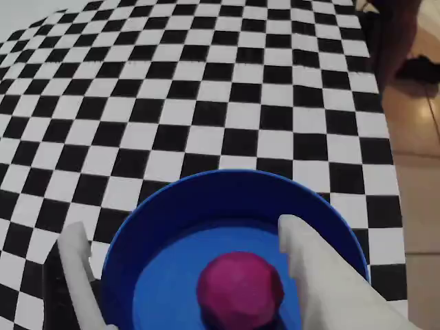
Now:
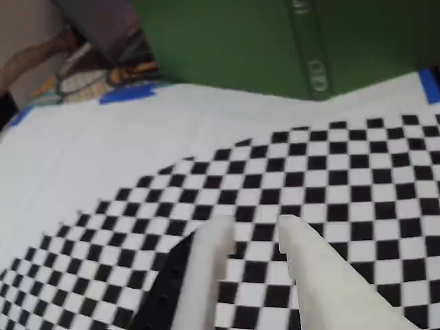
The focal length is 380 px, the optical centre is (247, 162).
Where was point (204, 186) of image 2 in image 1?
[67, 33]
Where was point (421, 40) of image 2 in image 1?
out of view
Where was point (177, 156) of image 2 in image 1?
[51, 10]
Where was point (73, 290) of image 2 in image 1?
out of view
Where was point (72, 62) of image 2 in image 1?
out of view
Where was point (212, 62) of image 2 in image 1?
out of view
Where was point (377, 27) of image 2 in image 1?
out of view
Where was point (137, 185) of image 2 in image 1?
[9, 39]
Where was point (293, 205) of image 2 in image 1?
[151, 45]
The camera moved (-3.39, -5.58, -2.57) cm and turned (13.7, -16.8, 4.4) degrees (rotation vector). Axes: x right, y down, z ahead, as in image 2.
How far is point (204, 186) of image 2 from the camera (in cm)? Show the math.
In image 1: (67, 33)
Lens distortion: too large to triangulate
Depth by eye ≈ 36.5 cm
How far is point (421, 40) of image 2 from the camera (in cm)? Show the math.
In image 1: out of view, so can't triangulate
Depth by eye ≈ 40.4 cm
